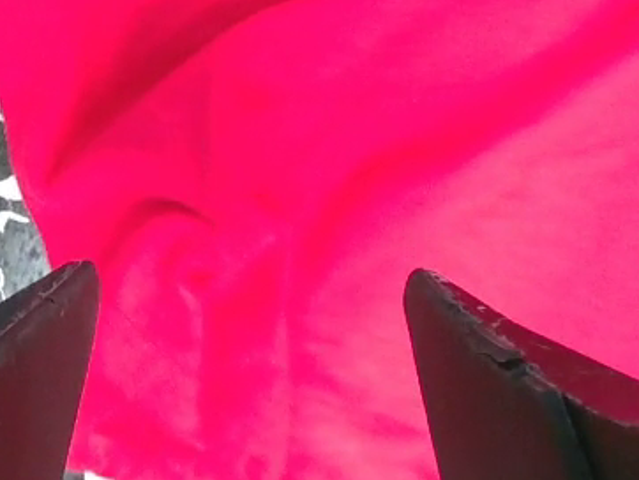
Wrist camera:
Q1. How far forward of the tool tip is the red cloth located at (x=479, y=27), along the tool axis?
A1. Approximately 0.151 m

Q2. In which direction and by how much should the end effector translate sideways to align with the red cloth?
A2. Right 0.089 m

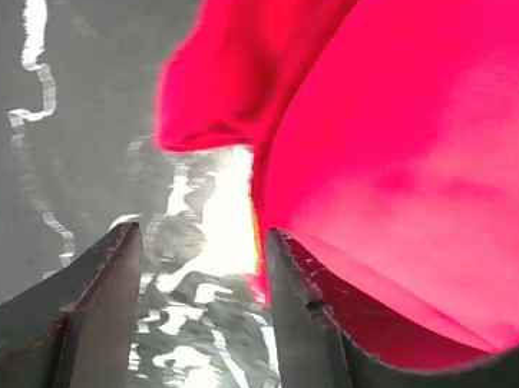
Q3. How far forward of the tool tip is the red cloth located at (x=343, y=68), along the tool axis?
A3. Approximately 0.046 m

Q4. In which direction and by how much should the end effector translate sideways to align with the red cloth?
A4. Right 0.040 m

